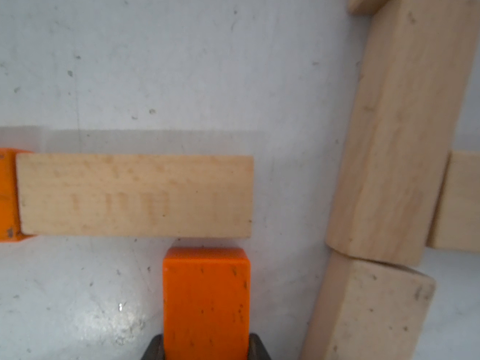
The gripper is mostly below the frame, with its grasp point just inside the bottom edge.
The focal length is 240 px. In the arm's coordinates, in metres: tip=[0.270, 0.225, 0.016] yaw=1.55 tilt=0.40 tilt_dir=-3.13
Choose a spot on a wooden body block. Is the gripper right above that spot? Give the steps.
Wooden body block: pixel (135, 197)
Spot straight below the gripper: (208, 348)
Error right in the image ≈ -0.024 m
Error up in the image ≈ 0.056 m
Image right, in the arm's axes = (cos(yaw), sin(yaw)) = (cos(1.55), sin(1.55)) = (0.021, 1.000)
Image up, in the arm's axes = (-sin(yaw), cos(yaw)) = (-1.000, 0.021)
Move = error right × image right + error up × image up = -0.024 × (0.021, 1.000) + 0.056 × (-1.000, 0.021) = (-0.057, -0.023) m
New position = tip + move = (0.270, 0.225) + (-0.057, -0.023) = (0.213, 0.202) m
Length of the move = √((-0.057)² + (-0.023)²) = 0.061 m
Lined up (within 0.02 m)? 0.061 ≥ 0.02, so no
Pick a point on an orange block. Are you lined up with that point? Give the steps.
Orange block: pixel (206, 293)
Spot straight below the gripper: (208, 348)
Error right in the image ≈ -0.001 m
Error up in the image ≈ 0.026 m
Image right, in the arm's axes = (cos(yaw), sin(yaw)) = (cos(1.55), sin(1.55)) = (0.021, 1.000)
Image up, in the arm's axes = (-sin(yaw), cos(yaw)) = (-1.000, 0.021)
Move = error right × image right + error up × image up = -0.001 × (0.021, 1.000) + 0.026 × (-1.000, 0.021) = (-0.026, 0.000) m
New position = tip + move = (0.270, 0.225) + (-0.026, 0.000) = (0.244, 0.225) m
Length of the move = √((-0.026)² + 0.000²) = 0.026 m
Lined up (within 0.02 m)? 0.026 ≥ 0.02, so no
